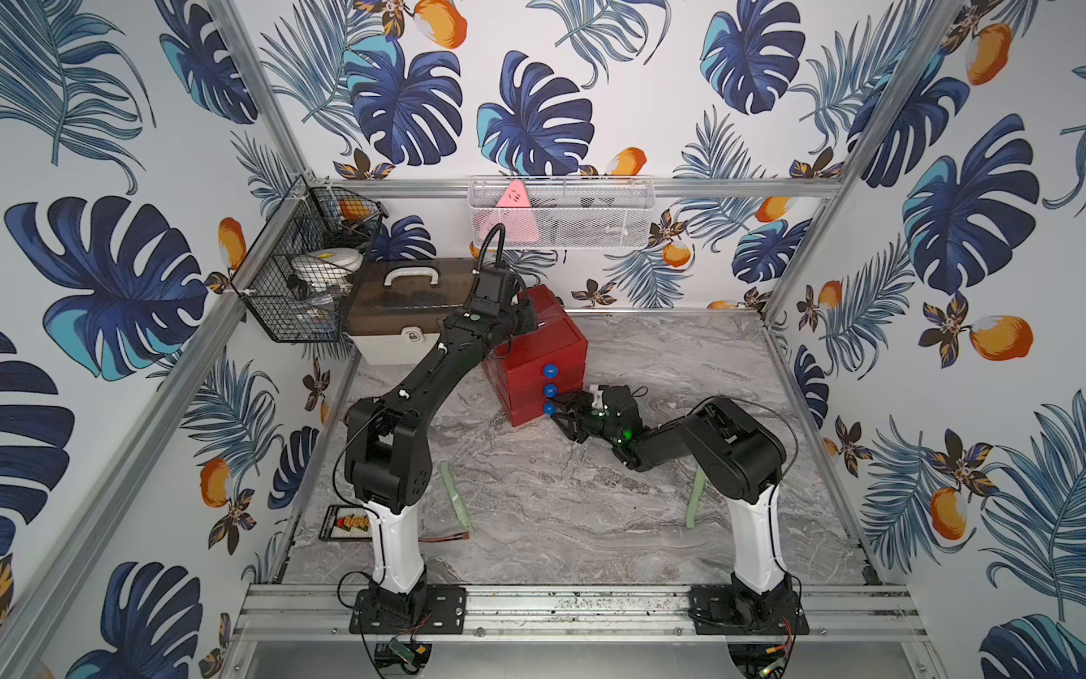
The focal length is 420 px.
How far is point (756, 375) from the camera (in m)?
1.108
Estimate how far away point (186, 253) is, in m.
0.643
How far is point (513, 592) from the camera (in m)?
0.788
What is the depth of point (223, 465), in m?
0.723
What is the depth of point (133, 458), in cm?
52.5
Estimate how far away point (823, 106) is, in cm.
83.8
